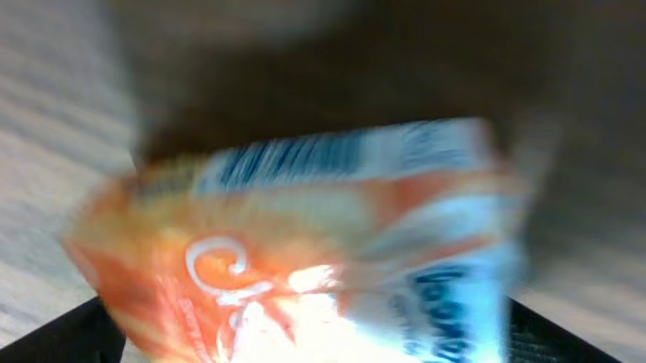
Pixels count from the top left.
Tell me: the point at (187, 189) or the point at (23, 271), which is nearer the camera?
the point at (187, 189)
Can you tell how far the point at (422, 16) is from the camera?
~66 mm
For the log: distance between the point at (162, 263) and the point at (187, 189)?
~14 mm
